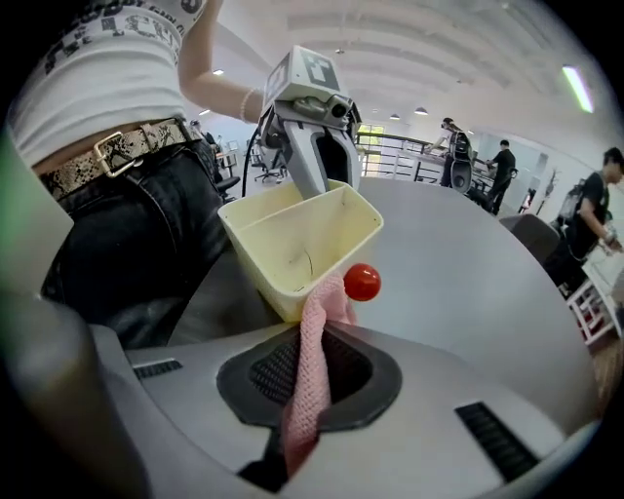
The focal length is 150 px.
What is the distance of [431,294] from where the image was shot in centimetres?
15.2

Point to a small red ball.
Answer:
(362, 283)

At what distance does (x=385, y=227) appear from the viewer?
27.1 cm

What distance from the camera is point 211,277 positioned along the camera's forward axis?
18.4 centimetres

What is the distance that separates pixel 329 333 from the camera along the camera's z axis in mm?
84

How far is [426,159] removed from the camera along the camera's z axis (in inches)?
69.80

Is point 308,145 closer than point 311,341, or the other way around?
point 311,341

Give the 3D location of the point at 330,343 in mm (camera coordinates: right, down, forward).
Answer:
(10, 61, 82)

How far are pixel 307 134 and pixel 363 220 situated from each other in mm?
105

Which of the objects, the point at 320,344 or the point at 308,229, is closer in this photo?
the point at 320,344

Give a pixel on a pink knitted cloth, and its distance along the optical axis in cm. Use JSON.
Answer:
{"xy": [314, 336], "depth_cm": 8.4}

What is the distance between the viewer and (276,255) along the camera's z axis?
0.123m

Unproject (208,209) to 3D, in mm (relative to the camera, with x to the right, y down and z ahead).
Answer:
(-151, -54, 180)

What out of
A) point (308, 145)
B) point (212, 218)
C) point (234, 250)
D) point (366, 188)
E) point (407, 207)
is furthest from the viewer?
point (366, 188)

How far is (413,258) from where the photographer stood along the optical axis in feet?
0.662

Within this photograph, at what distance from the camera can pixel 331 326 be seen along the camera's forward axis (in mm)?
91

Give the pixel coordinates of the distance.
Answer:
(502, 161)

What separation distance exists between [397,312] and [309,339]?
11.2cm

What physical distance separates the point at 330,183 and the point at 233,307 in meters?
0.173

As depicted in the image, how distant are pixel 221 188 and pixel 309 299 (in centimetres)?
219.5
